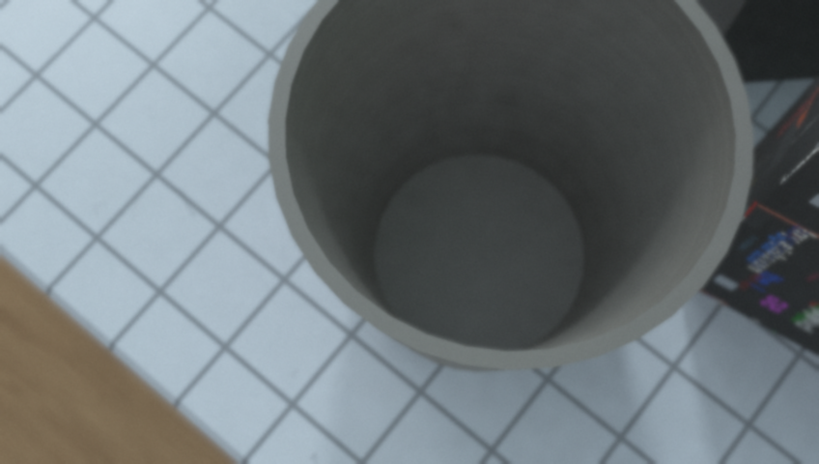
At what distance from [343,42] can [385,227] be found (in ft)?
0.241

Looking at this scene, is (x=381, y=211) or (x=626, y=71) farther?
(x=381, y=211)

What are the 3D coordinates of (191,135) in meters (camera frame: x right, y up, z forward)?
(-0.057, 0.025, 0.266)

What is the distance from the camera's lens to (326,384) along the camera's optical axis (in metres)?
0.248

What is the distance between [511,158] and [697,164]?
76 mm

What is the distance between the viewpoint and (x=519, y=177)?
0.258m

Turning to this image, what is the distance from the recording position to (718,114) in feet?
0.589

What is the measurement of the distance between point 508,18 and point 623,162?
41 mm

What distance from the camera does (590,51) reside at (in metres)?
0.208

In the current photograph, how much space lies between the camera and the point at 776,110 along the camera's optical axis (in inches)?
10.53

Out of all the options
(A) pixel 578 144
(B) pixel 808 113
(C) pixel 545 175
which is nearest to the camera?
(B) pixel 808 113

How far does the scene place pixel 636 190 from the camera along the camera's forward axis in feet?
0.713

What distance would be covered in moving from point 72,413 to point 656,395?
37.56 inches

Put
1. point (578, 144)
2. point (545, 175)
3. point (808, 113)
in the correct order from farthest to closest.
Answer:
point (545, 175) → point (578, 144) → point (808, 113)

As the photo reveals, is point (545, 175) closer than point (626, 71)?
No

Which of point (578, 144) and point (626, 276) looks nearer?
point (626, 276)

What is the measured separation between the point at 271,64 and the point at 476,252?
0.249 ft

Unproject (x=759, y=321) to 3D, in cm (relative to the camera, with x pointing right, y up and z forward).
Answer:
(8.6, -2.2, 24.9)

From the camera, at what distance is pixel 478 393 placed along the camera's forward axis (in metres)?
0.247

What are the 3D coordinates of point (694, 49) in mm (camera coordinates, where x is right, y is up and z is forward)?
(51, 33, 182)

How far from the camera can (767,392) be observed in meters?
0.247

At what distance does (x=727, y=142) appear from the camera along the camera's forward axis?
0.577ft

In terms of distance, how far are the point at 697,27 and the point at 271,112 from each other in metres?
0.076
